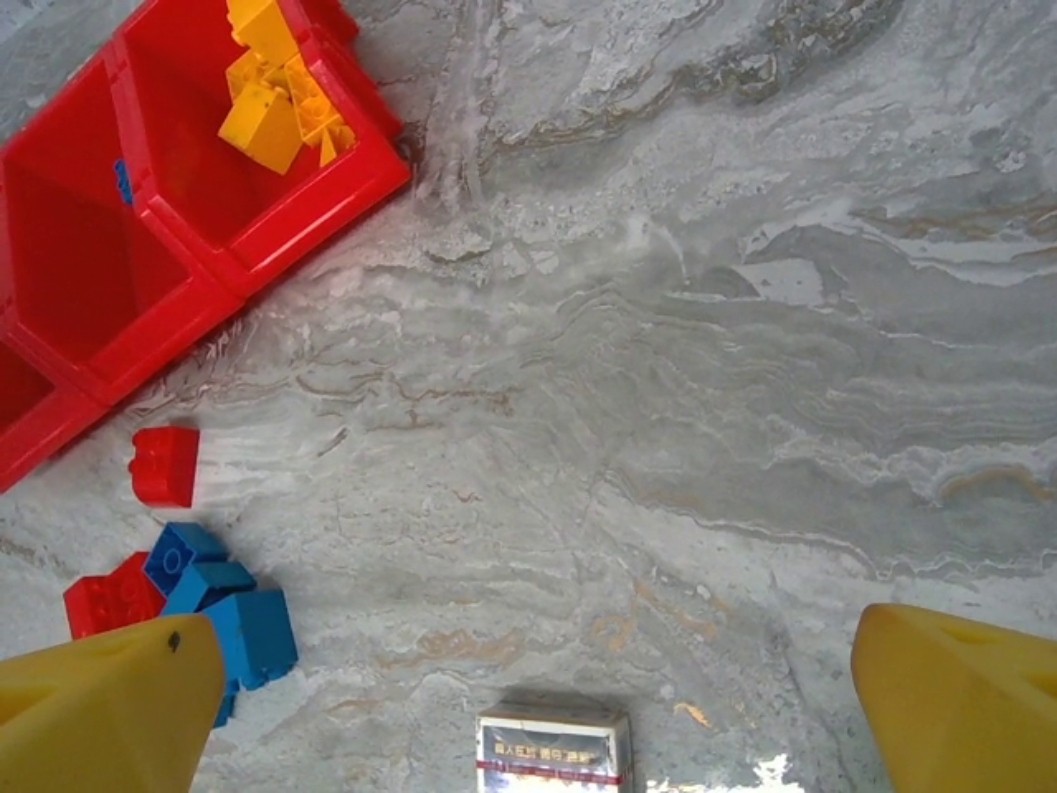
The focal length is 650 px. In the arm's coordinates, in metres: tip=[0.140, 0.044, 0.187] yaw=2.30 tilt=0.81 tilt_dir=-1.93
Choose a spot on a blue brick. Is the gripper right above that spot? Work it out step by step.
Blue brick: pixel (185, 544)
Going straight down, the gripper lands at: (735, 590)
Offset right in the picture ~ -0.281 m
Offset up in the picture ~ 0.023 m
Picture right, in the arm's axes = (cos(yaw), sin(yaw)) = (cos(2.30), sin(2.30)) = (-0.666, 0.746)
Picture up, in the arm's axes = (-sin(yaw), cos(yaw)) = (-0.746, -0.666)
Move = offset right * picture right + offset up * picture up = -0.281 * (-0.666, 0.746) + 0.023 * (-0.746, -0.666) = (0.170, -0.225) m
Goal = tip + move = (0.140, 0.044) + (0.170, -0.225) = (0.310, -0.181) m
Length of the move = sqrt(0.170**2 + (-0.225)**2) = 0.282 m
Lined up (within 0.02 m)? 0.282 >= 0.02, so no
